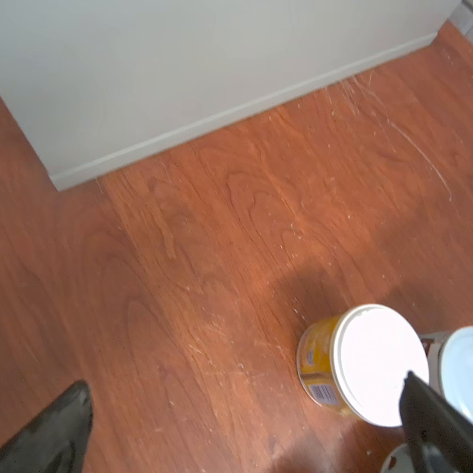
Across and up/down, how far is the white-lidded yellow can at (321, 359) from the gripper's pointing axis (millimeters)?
Right by 51 mm / down by 88 mm
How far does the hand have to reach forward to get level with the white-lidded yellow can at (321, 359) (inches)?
Approximately 3.4 in
